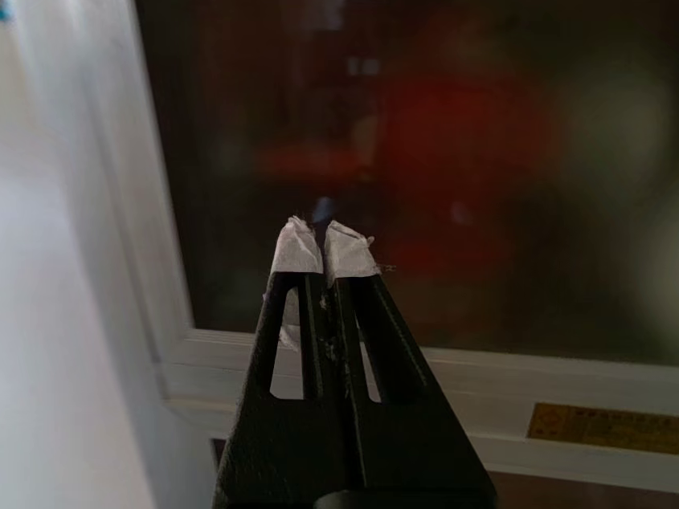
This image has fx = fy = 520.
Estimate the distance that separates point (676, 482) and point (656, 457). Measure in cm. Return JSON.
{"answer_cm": 2.7}
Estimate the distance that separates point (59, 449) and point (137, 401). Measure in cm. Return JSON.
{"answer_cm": 56.6}
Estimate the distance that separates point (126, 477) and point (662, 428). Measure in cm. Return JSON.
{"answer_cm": 79.2}
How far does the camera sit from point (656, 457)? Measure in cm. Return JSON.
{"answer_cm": 36.7}
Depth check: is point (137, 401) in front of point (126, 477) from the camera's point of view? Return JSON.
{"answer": true}
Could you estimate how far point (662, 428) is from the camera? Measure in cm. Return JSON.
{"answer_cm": 35.7}
